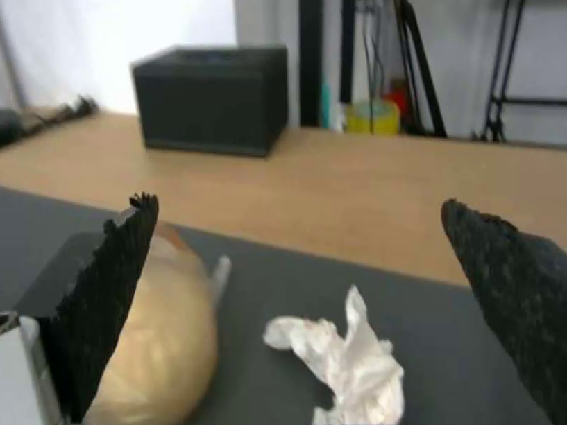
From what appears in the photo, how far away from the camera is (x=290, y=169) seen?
1.371ft

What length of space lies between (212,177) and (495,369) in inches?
12.27

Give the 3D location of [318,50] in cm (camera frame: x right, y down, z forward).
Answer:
(6.6, -23.3, 64.6)

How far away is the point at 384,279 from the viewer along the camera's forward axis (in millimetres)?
274

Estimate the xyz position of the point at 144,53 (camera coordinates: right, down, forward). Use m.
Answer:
(-0.258, -0.220, 0.611)

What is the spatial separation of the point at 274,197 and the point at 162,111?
0.669ft

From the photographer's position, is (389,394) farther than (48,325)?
Yes

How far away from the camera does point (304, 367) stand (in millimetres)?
217

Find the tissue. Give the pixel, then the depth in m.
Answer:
(345,359), 0.162 m

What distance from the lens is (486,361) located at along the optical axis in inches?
8.62

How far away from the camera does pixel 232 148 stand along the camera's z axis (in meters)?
0.448

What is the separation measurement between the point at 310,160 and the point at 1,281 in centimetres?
33.3

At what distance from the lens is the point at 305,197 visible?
370 millimetres

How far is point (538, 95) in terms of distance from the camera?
2447 millimetres

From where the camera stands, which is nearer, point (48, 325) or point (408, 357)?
point (48, 325)

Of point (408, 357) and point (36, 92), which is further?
point (36, 92)

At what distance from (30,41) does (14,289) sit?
610 millimetres

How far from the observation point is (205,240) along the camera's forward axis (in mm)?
314
